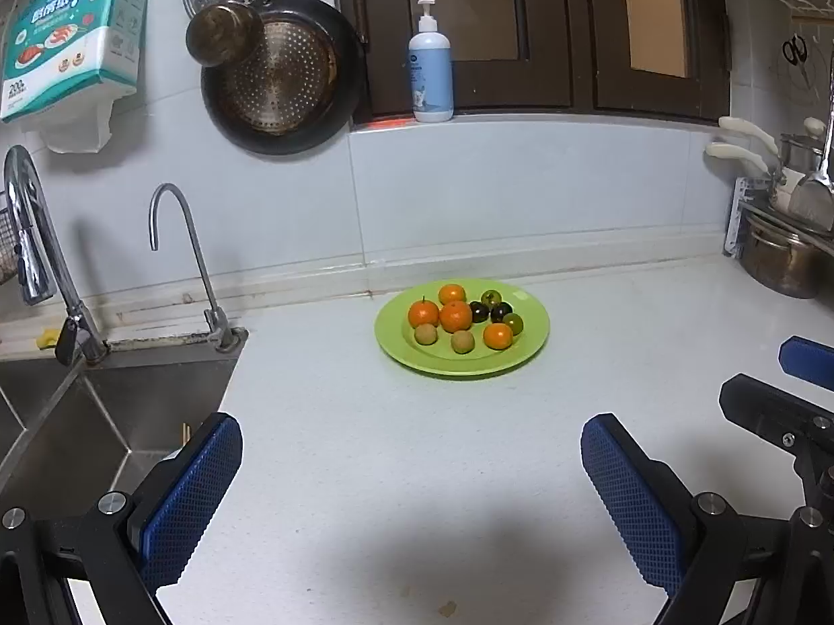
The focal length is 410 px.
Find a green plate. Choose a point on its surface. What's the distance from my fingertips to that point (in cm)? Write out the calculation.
Where the fingertips would meet: at (410, 406), depth ≈ 13.1 cm
Green plate: at (526, 352), depth ≈ 44.6 cm
Forward = object depth − fingertip depth = 44.6 − 13.1 = 31.5 cm
Right of the fingertips ≈ 12.8 cm
Down from the fingertips ≈ 2.5 cm
Distance = √(forward² + right² + down²) = √(31.5² + 12.8² + 2.5²) = 34.1 cm
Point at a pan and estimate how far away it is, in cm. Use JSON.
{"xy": [282, 78], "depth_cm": 44.9}
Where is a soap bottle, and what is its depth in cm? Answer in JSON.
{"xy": [430, 72], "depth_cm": 50.6}
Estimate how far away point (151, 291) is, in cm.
60.7
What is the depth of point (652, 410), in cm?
36.2
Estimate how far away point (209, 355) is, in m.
0.544
